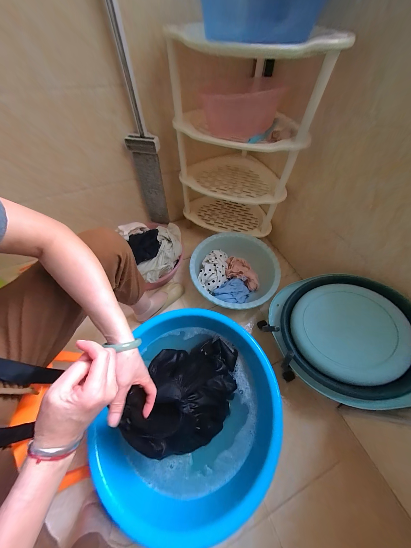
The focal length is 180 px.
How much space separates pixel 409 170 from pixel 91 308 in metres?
0.789

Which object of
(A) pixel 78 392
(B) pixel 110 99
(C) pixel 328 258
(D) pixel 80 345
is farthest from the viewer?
(C) pixel 328 258

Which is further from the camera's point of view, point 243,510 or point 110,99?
point 110,99

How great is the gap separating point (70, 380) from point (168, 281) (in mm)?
640

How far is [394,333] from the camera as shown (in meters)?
0.471

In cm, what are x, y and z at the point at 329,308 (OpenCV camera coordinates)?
(38.2, 10.6, 55.3)

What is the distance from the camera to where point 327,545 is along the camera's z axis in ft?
1.486

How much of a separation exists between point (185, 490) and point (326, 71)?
1.109 meters

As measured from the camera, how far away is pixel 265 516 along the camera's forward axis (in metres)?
0.479

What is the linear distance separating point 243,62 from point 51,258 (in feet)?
2.197

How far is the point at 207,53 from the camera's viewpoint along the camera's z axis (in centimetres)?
46.7

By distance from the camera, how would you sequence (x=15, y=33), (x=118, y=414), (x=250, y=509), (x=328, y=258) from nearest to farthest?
(x=118, y=414) → (x=250, y=509) → (x=15, y=33) → (x=328, y=258)

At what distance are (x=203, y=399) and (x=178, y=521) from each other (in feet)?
0.718

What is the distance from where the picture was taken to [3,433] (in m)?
0.300

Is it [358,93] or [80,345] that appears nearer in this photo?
[80,345]

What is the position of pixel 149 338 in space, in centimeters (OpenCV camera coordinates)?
(-20.0, 23.1, 63.9)

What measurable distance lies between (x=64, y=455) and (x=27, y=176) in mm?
868

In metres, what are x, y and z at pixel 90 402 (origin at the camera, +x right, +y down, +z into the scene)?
(-0.133, 0.148, 0.208)

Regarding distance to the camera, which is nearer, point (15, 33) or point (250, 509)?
point (250, 509)

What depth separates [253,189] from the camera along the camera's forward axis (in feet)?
2.716

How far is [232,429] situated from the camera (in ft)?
1.709

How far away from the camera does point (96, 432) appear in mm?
447

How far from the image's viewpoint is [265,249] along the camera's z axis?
32.65 inches
